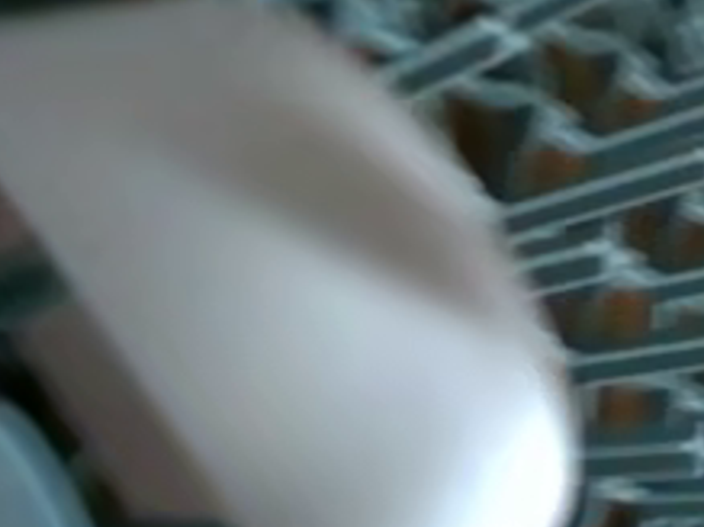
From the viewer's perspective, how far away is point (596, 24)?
1.187 ft

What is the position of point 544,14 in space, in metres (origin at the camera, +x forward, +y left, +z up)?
(0.334, -0.063, 0.081)

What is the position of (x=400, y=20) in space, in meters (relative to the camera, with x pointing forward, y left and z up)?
(0.316, -0.016, 0.073)

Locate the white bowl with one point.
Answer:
[249, 335]

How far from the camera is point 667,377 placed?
342mm

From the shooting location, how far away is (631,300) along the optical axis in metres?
0.348

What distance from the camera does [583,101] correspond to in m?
0.359

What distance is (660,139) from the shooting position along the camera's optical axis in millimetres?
360

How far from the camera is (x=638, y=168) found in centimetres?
33.6

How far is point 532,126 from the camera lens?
334mm

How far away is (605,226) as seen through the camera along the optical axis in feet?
1.097
